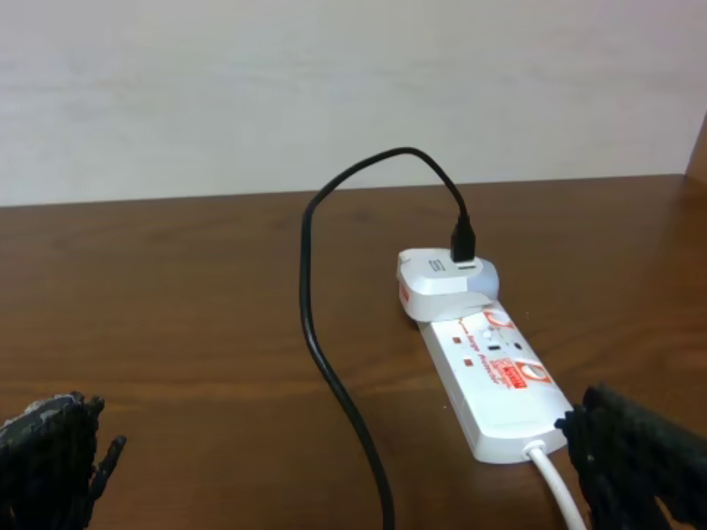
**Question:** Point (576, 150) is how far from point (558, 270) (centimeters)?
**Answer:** 26.3 cm

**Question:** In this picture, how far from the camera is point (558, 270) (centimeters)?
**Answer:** 45.8 cm

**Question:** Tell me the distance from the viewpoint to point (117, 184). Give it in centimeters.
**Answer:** 58.8 cm

